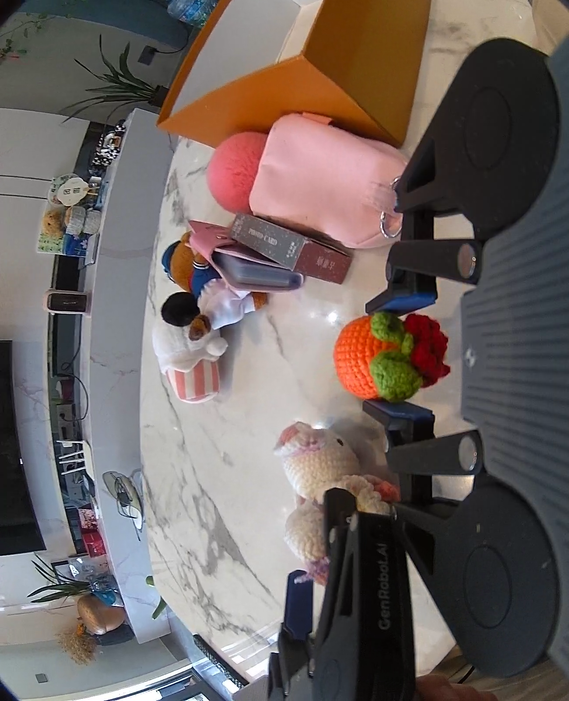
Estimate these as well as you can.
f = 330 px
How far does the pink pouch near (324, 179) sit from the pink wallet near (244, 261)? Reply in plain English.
The Euclidean distance from the pink wallet near (244, 261) to the pink pouch near (324, 179) measures 3in.
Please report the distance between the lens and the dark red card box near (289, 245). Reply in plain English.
The depth of the dark red card box near (289, 245) is 8in.
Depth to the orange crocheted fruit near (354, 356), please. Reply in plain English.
Seen from the camera, the orange crocheted fruit near (354, 356) lies at a depth of 5in.
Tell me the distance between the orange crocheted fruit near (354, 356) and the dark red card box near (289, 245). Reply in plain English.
Between the orange crocheted fruit near (354, 356) and the dark red card box near (289, 245), the distance is 5in.
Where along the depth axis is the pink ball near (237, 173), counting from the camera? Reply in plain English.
The depth of the pink ball near (237, 173) is 9in.
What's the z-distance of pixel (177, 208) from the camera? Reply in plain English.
Pixel (177, 208) is at a depth of 18in.
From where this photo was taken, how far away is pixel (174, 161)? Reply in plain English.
The camera sees pixel (174, 161) at a depth of 19in.
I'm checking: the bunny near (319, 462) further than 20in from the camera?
no
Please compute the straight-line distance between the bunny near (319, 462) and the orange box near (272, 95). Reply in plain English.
The 3D distance between the bunny near (319, 462) and the orange box near (272, 95) comes to 10in.
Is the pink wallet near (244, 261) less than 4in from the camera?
no
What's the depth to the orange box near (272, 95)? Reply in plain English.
The picture puts the orange box near (272, 95) at a depth of 7in.
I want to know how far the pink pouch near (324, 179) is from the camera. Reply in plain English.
From the lens, the pink pouch near (324, 179) is about 8in away.
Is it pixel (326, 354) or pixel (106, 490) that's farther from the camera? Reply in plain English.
Ranking pixel (326, 354) and pixel (106, 490) by depth, the farther comes out as pixel (106, 490).
